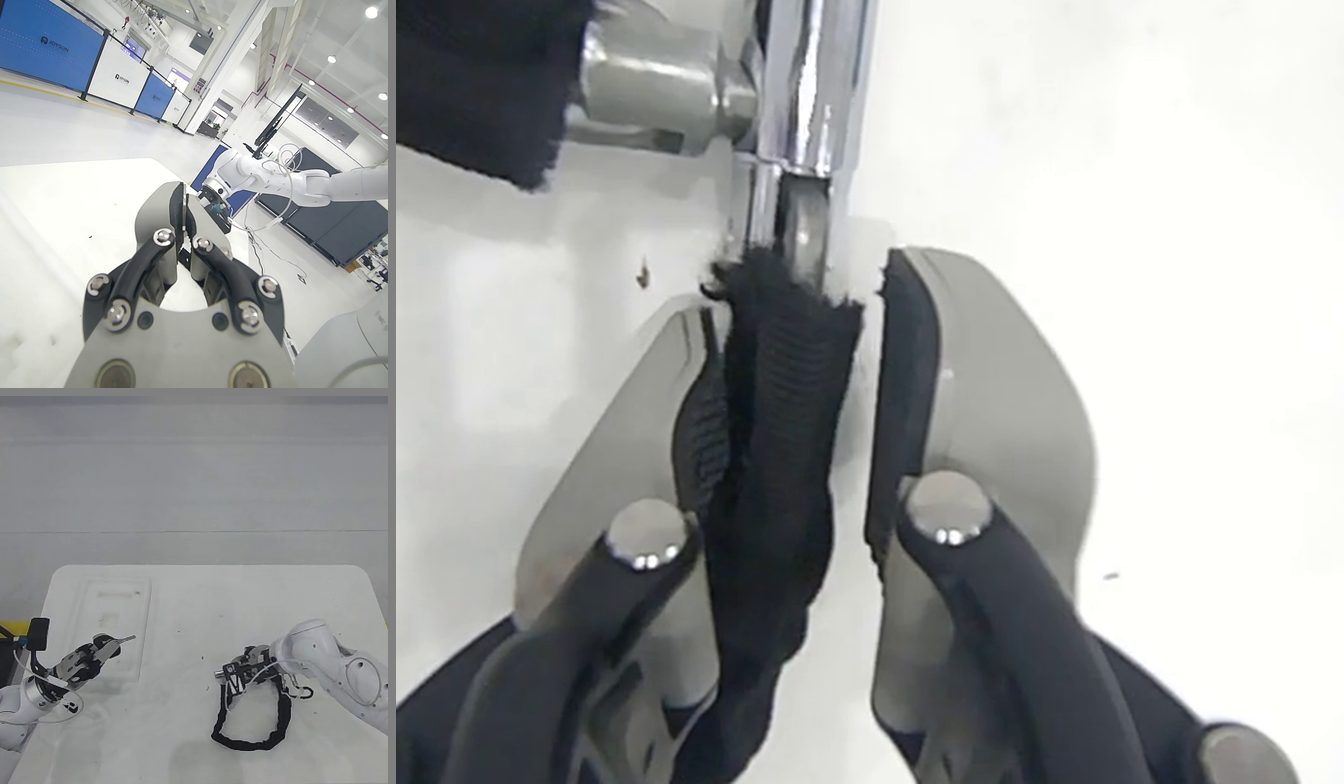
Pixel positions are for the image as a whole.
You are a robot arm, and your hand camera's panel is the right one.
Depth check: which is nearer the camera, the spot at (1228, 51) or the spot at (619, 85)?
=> spot at (619, 85)
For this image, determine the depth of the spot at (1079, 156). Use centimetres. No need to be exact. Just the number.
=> 14
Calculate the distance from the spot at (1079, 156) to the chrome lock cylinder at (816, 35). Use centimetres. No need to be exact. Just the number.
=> 6
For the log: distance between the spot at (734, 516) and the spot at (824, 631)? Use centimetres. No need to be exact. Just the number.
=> 5
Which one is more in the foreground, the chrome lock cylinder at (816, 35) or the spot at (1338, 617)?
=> chrome lock cylinder at (816, 35)
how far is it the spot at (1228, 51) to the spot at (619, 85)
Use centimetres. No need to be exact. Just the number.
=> 11
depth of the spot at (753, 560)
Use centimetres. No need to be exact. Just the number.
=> 11
